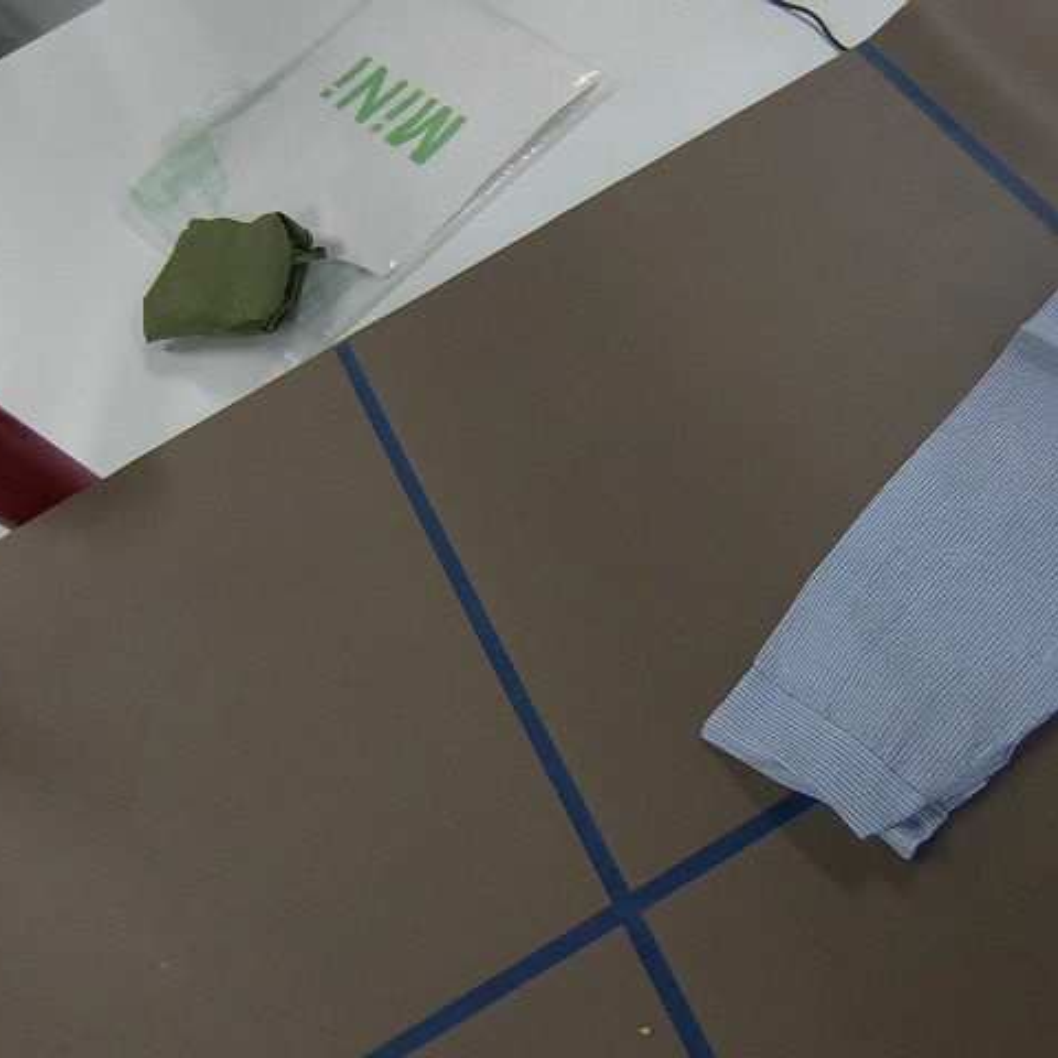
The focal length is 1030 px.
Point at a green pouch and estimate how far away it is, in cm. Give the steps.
Location: (232, 274)
Endpoints: (156, 280), (306, 270)
Size in the image = √((306 - 156)² + (280 - 270)²) = 150 px
Real size ≈ 12.4 cm
Distance = focal length · real size / size in the image = 1030 · 12.4 / 150 = 85.1 cm
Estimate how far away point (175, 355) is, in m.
0.832
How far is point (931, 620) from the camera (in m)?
0.513
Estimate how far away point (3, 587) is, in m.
0.637
